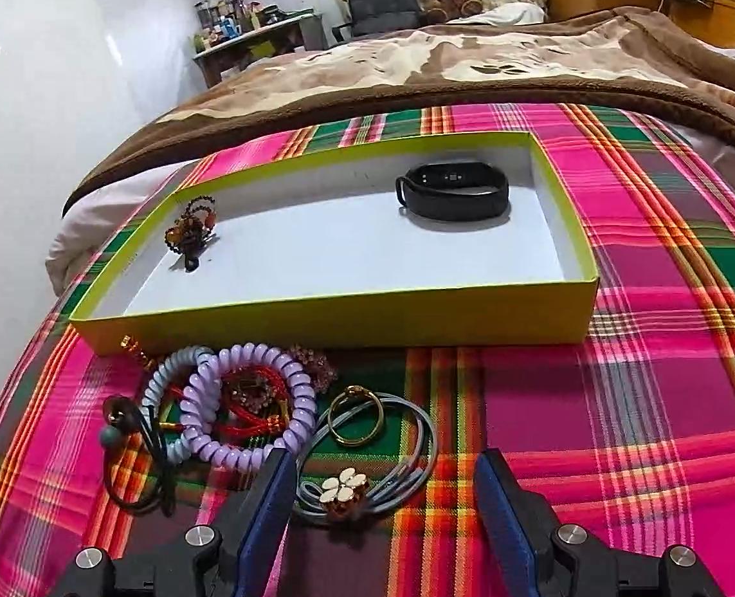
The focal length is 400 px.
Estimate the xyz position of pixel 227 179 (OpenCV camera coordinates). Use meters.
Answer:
(-0.108, -0.095, 0.287)

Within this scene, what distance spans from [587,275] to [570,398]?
0.153 ft

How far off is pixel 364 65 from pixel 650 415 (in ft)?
3.545

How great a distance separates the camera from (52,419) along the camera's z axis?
185mm

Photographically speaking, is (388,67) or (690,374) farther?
(388,67)

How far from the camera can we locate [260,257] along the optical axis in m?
0.238

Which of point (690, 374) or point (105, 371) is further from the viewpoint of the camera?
point (105, 371)

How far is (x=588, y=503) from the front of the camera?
99 mm

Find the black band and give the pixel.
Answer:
(454, 190)

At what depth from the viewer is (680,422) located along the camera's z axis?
0.107 meters

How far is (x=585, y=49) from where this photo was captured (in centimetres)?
95.6

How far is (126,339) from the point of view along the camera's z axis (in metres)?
0.172

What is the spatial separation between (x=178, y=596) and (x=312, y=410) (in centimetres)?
9.3

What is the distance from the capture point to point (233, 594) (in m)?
0.057

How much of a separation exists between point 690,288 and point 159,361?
27.5 cm

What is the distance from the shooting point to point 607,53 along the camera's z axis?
920 millimetres

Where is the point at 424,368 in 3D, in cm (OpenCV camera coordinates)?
(2.2, 2.7, 15.3)

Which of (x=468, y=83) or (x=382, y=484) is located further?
(x=468, y=83)
